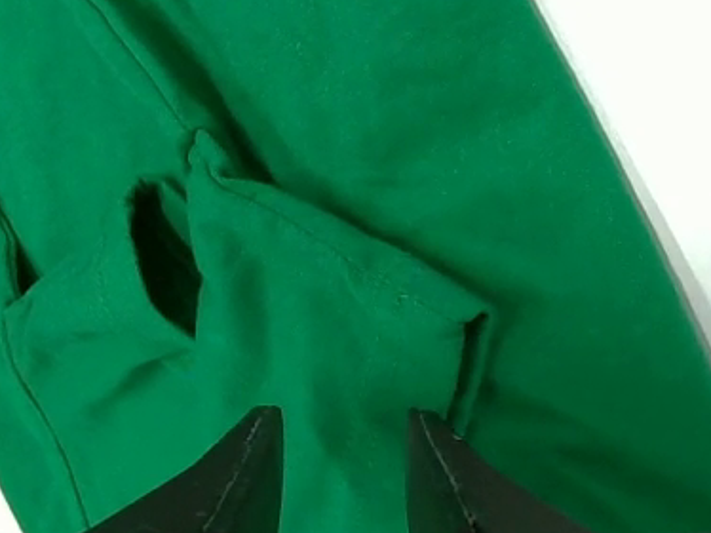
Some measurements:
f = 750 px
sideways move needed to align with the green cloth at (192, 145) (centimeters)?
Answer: Around 3 cm to the left.
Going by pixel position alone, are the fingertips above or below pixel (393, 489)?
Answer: The fingertips appear above pixel (393, 489) in the shot.
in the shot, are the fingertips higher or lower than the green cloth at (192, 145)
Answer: In the shot, the fingertips appear lower than the green cloth at (192, 145).
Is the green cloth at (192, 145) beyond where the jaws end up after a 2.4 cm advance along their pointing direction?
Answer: Yep.
